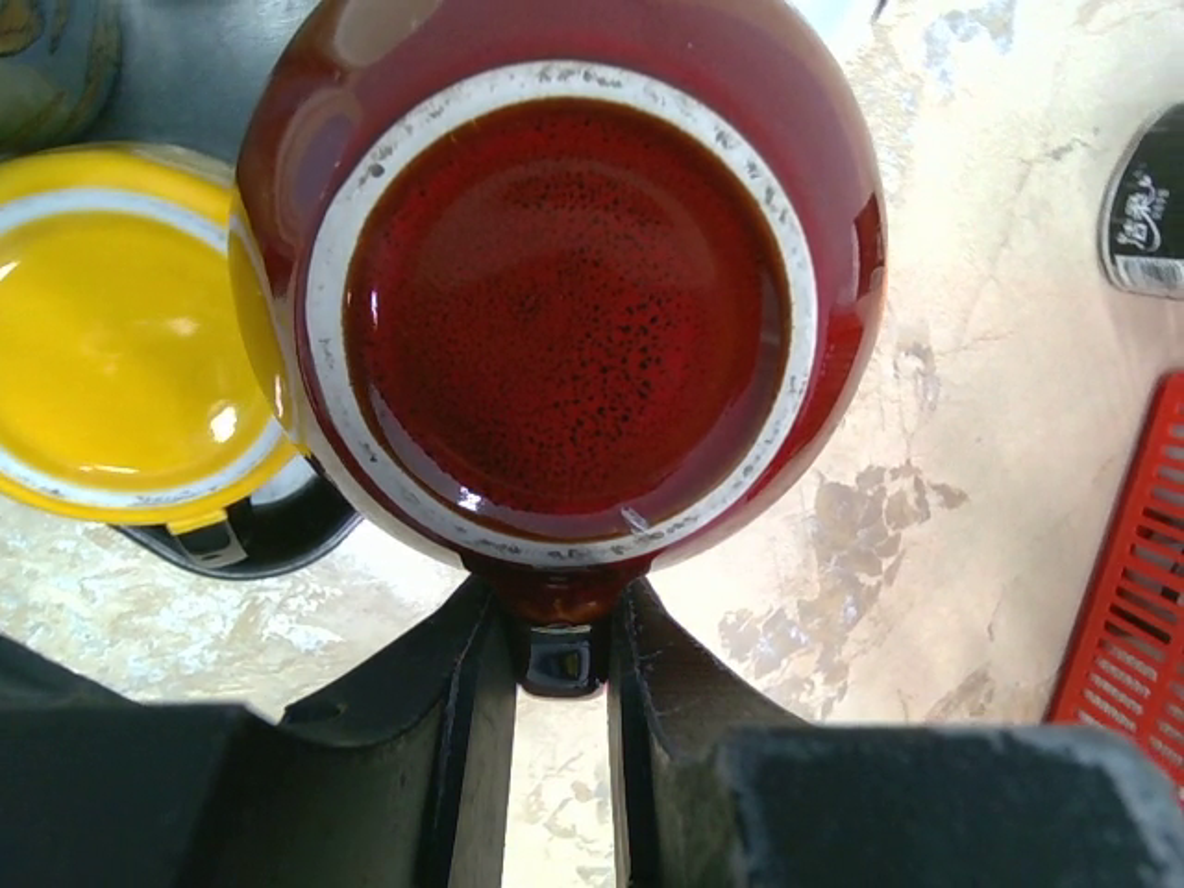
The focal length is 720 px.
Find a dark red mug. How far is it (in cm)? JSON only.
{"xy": [557, 248], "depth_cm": 8.2}
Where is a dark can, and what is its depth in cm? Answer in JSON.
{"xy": [1144, 198], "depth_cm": 36.6}
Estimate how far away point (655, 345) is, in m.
0.085
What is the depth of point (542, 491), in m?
0.089
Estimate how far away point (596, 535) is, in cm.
9.1
